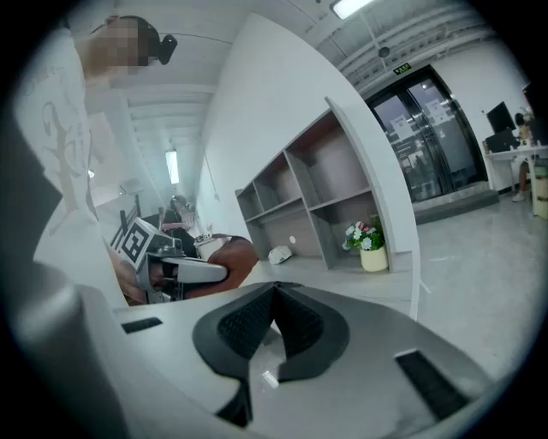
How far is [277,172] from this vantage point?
0.780m

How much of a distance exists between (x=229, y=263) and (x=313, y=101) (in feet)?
2.372

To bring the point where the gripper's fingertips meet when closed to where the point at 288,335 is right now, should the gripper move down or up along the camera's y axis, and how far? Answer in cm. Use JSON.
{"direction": "down", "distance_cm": 3.9}

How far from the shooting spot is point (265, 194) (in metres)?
0.811

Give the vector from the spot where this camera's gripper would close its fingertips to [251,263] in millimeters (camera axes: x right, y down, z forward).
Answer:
(-34, 29, 109)

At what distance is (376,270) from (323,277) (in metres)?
0.208

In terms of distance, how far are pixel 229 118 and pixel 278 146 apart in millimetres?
840

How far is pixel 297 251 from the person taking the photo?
0.843m

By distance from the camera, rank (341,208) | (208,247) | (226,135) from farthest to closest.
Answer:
(208,247) → (226,135) → (341,208)

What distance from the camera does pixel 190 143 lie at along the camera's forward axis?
2086 mm

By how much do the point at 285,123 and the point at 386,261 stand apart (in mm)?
806

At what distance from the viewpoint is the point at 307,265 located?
649 millimetres

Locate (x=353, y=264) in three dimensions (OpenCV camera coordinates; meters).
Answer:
(0.327, 0.199, 0.472)

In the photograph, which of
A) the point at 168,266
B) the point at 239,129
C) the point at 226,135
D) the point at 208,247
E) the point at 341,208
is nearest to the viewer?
the point at 168,266

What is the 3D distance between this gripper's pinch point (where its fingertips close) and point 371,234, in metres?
0.417

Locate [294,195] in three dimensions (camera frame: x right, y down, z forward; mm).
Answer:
(117, -120, 733)

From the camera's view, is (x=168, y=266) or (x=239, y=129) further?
(x=239, y=129)

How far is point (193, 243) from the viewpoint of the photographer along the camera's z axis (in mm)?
1669

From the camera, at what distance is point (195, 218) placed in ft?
11.954

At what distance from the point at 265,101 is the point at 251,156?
0.415 metres

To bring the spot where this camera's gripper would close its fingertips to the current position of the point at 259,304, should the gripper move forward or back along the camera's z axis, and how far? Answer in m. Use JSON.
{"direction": "back", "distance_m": 0.029}

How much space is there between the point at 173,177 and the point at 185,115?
4.413ft

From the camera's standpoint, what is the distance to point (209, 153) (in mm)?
1789

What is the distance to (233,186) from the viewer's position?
136.2 centimetres

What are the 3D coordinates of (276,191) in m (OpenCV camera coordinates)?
(0.015, -0.165, 0.837)

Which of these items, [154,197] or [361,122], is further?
[154,197]

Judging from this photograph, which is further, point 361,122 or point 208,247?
point 208,247
